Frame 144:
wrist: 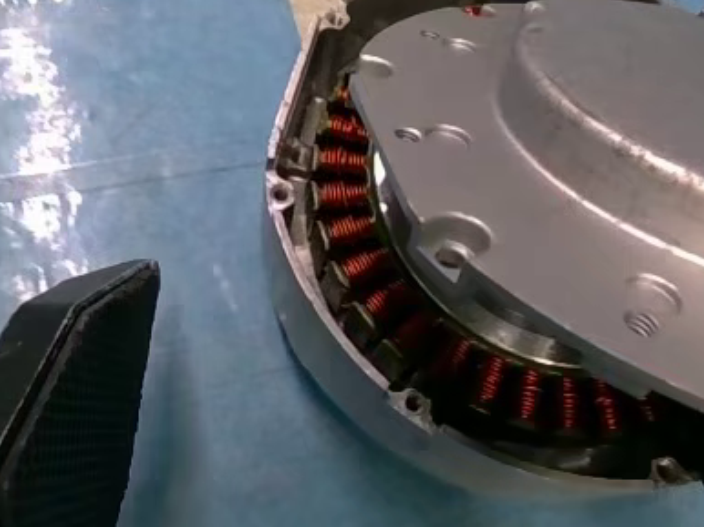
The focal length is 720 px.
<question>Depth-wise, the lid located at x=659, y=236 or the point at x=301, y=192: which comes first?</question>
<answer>the lid located at x=659, y=236</answer>
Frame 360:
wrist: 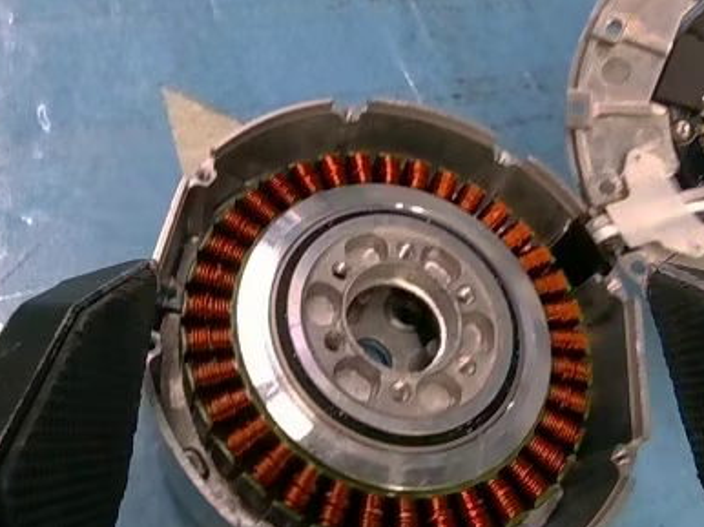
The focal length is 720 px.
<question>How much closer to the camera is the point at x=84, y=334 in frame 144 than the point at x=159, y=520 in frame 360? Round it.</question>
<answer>2 inches</answer>
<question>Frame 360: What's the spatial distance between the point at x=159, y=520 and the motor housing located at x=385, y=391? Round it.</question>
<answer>2 inches</answer>
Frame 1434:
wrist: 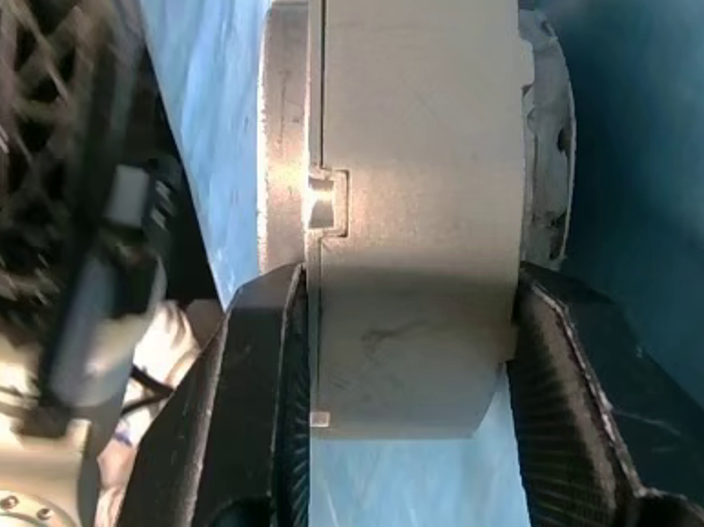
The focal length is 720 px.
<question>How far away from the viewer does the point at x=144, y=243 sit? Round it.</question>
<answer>7 inches</answer>
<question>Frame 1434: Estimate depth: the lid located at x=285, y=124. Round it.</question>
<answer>4 inches</answer>
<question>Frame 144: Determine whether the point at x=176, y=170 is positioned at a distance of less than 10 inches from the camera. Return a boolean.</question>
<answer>true</answer>
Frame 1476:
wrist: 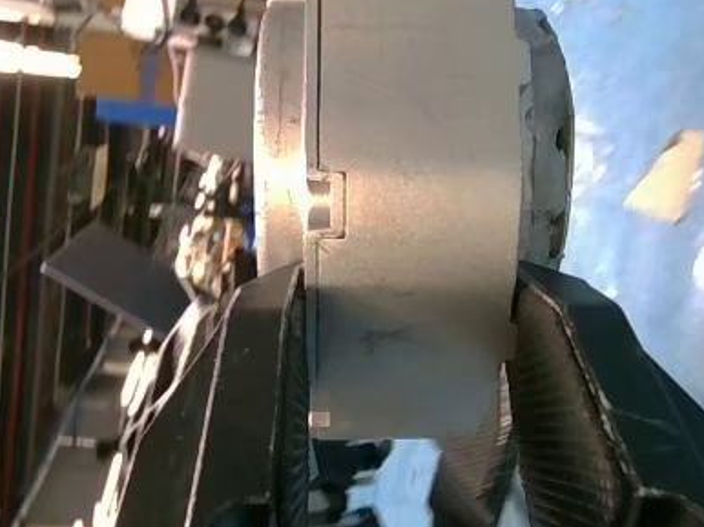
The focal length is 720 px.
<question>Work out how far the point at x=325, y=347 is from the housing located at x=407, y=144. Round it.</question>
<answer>1 inch</answer>
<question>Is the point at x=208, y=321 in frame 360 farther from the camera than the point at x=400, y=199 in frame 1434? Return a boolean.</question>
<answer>true</answer>
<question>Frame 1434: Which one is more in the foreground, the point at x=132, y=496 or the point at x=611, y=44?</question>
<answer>the point at x=132, y=496</answer>
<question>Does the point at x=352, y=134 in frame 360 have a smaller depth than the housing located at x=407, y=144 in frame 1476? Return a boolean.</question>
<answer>false</answer>
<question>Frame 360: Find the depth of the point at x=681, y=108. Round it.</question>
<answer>5 inches</answer>
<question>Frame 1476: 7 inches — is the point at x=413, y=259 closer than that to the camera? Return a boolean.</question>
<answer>true</answer>
